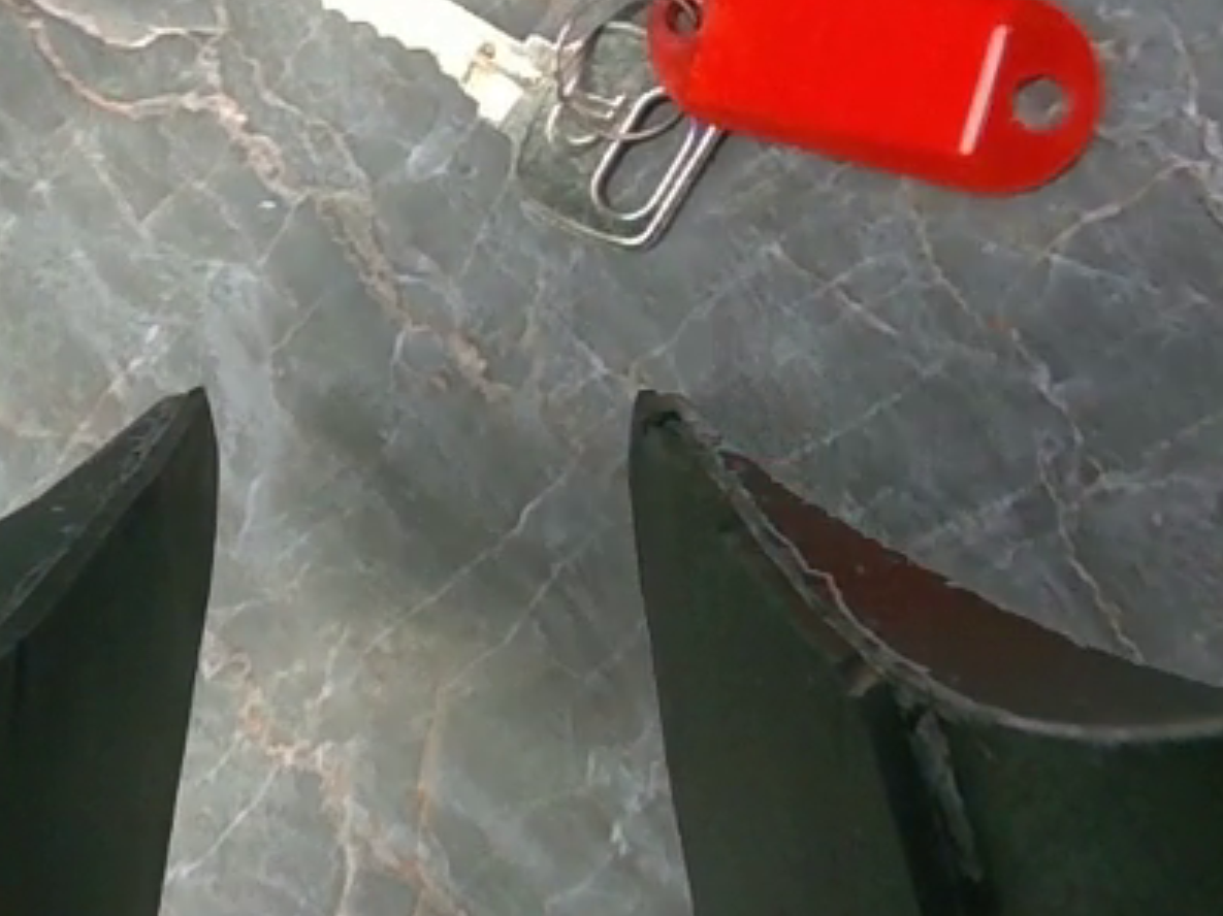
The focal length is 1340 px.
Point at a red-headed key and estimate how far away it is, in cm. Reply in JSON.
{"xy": [856, 57], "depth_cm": 14.4}
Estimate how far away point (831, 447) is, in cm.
15.5
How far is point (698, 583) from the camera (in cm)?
11.2
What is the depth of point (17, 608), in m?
0.089
